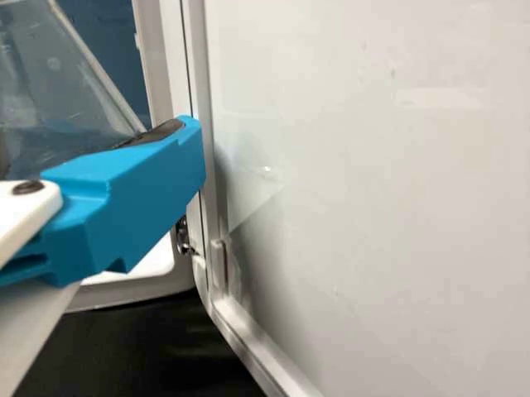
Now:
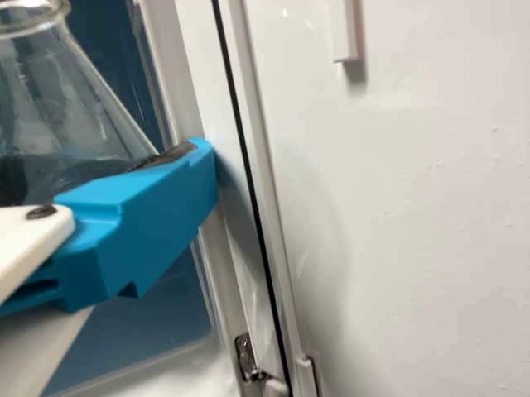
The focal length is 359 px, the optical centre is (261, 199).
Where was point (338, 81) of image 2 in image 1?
out of view
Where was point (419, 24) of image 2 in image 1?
out of view
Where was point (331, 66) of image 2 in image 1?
out of view
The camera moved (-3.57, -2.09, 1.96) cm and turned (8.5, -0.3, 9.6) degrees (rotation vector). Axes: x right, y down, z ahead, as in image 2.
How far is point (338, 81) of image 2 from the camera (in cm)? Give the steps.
In image 1: out of view, so can't triangulate
Estimated depth ≈ 11.5 cm
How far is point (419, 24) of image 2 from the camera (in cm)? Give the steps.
In image 1: out of view, so can't triangulate
Estimated depth ≈ 9.1 cm
